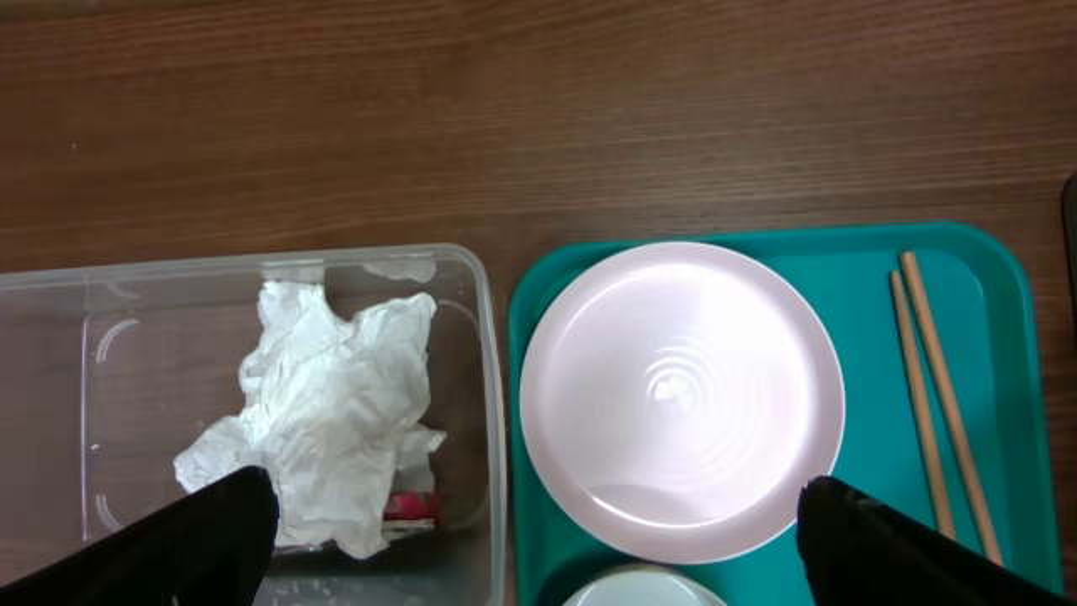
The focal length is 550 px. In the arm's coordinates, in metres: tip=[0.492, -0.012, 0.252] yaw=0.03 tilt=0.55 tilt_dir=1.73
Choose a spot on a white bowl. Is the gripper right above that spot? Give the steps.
White bowl: pixel (682, 393)
Where the gripper would land: (567, 395)
Offset right in the picture ≈ 0.071 m
Offset up in the picture ≈ 0.003 m
Picture right, in the arm's axes = (cos(yaw), sin(yaw)) = (cos(0.03), sin(0.03)) = (1.000, 0.030)
Picture up, in the arm's axes = (-sin(yaw), cos(yaw)) = (-0.030, 1.000)
Move = offset right × picture right + offset up × picture up = 0.071 × (1.000, 0.030) + 0.003 × (-0.030, 1.000) = (0.071, 0.005) m
Goal = tip + move = (0.492, -0.012) + (0.071, 0.005) = (0.563, -0.007) m
Distance to move = √(0.071² + 0.005²) = 0.071 m
Lined up (within 0.02 m)? 0.071 ≥ 0.02, so no
